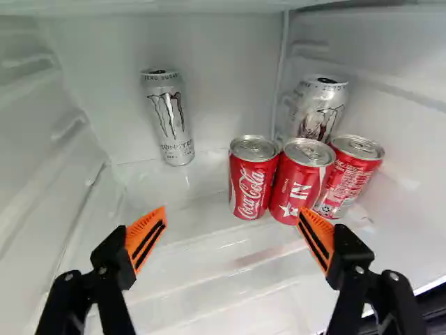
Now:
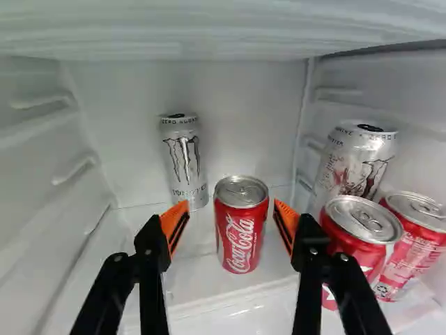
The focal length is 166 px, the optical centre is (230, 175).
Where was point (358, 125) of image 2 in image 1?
[318, 79]
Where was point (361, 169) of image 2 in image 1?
[316, 117]
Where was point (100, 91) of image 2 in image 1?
[79, 48]
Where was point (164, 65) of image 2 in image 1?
[141, 18]
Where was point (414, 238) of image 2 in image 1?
[346, 166]
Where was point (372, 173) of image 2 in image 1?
[324, 120]
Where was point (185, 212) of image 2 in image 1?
moved
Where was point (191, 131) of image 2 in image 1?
[173, 87]
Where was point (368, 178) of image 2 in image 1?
[321, 124]
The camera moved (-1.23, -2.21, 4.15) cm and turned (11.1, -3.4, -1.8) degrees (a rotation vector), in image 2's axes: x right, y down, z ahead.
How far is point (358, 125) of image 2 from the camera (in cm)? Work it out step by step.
Match in image 1: (318, 79)
Lens distortion: small
With the camera's turn undone = (318, 79) rotated by (-11.1, 3.4, 1.8) degrees = (325, 118)
Parallax in x = 325 - 358 = -33 px
Pixels from centre = 325 - 230 = 95 px
Depth = (focal length * move right - pixels from centre * move ahead) / parallax = (166 * (-1.23) - 95 * 4.15) / (-33) = (-204.18 - 394.25) / (-33) = -598.43 / (-33) = 18.1 cm
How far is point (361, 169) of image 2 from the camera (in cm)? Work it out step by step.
Match in image 1: (316, 117)
Lens distortion: small
With the camera's turn undone = (316, 117) rotated by (-11.1, 3.4, 1.8) degrees = (326, 153)
Parallax in x = 326 - 361 = -35 px
Pixels from centre = 326 - 230 = 96 px
Depth = (focal length * move right - pixels from centre * move ahead) / parallax = (166 * (-1.23) - 96 * 4.15) / (-35) = (-204.18 - 398.4) / (-35) = -602.58 / (-35) = 17.2 cm
